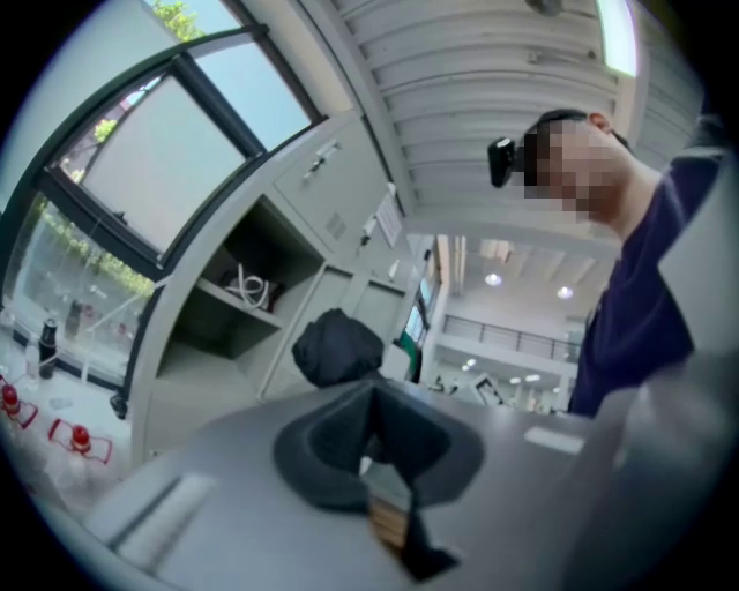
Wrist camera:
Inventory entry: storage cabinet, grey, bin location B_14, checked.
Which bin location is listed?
The listed bin location is B_14.
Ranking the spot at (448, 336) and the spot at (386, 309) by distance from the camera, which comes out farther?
The spot at (448, 336)
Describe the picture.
A fisheye view shows a person in a dark top with a device strapped to their head, beside a grey cabinet, a crumpled dark bundle and a window.
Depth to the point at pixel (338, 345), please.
19.2 centimeters
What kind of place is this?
It is a bright indoor workspace with a high white ceiling, large windows and grey cabinets.
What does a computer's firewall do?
A firewall monitors network traffic and blocks connections that its rules don't allow.
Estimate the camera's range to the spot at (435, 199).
170.6 centimeters
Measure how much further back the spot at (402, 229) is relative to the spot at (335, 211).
39.4 centimeters
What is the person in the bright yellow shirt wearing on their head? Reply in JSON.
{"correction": "The shirt is dark blue, not bright yellow.", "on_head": "a dark strap with a black device at the front"}
